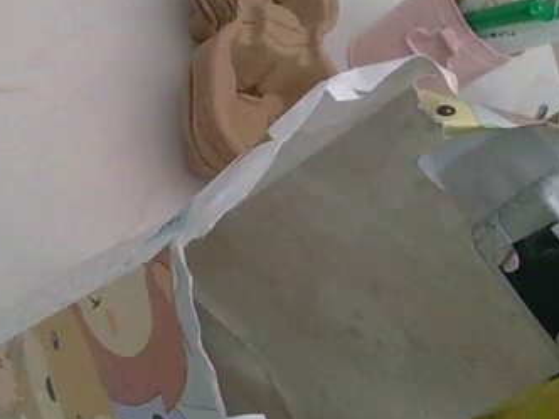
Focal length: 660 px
**What's the camera's distance to the point at (26, 271) (metres)? A rough figure will do.**
0.36 m

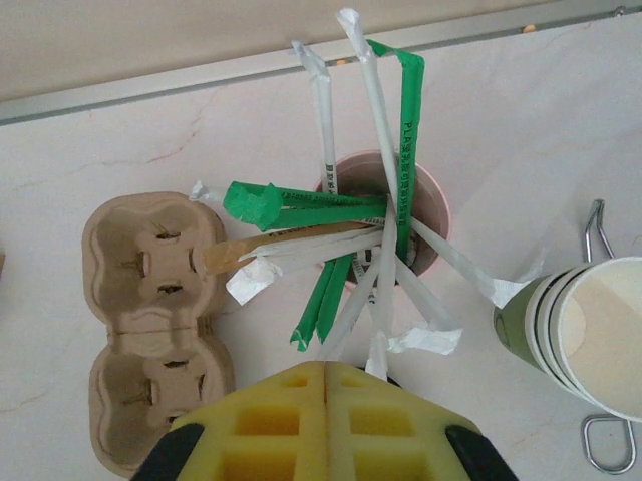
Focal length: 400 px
**What's the camera's distance to the point at (31, 360) (metres)? A rough figure will do.**
0.38 m

